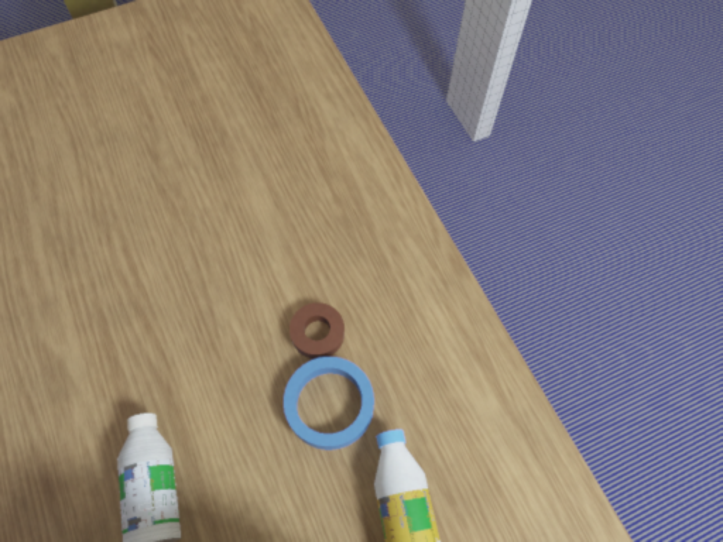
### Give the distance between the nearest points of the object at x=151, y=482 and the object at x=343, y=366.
around 0.13 m

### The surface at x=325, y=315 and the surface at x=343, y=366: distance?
around 0.07 m

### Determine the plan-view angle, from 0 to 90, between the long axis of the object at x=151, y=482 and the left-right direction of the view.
around 76 degrees

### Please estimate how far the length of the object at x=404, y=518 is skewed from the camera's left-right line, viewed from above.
around 79 degrees

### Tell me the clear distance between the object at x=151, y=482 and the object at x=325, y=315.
around 0.17 m

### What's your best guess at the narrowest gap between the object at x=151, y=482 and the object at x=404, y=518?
around 0.21 m

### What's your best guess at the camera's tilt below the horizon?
around 64 degrees

